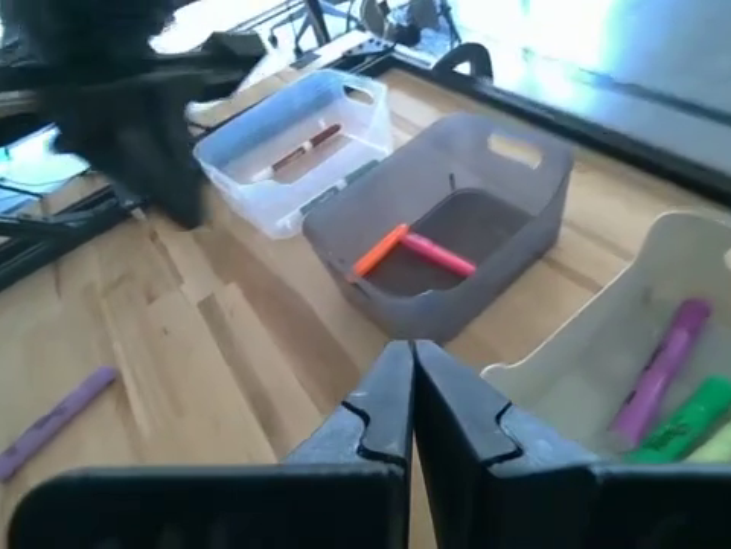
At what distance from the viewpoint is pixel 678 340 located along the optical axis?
1.062 ft

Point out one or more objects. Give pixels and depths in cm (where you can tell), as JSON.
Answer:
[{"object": "grey bin", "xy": [451, 229], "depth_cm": 47.2}, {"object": "white bin", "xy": [702, 366], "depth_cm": 32.1}, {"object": "clear bin", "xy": [291, 145]}]

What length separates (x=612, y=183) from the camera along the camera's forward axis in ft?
1.509

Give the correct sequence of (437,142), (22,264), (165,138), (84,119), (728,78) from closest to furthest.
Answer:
(84,119)
(165,138)
(437,142)
(22,264)
(728,78)

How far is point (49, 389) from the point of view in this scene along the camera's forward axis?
468 mm

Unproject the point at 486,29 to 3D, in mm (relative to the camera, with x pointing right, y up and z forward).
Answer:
(677, 1366, 2743)

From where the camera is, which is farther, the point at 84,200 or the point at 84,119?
the point at 84,200

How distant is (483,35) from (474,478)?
301.9 centimetres

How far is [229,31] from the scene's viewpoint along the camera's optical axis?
0.279m

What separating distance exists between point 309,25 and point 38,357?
10.116ft

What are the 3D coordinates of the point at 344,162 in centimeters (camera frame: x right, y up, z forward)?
(-2.2, 12.0, 53.2)

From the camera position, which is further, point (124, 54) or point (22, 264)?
point (22, 264)

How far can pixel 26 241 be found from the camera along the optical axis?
2.042 feet

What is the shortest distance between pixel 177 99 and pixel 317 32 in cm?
283.8

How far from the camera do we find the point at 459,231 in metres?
0.468

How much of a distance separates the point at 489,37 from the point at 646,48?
795 mm

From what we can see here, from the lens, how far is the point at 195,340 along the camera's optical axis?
1.520 feet

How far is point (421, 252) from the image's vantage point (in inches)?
17.79
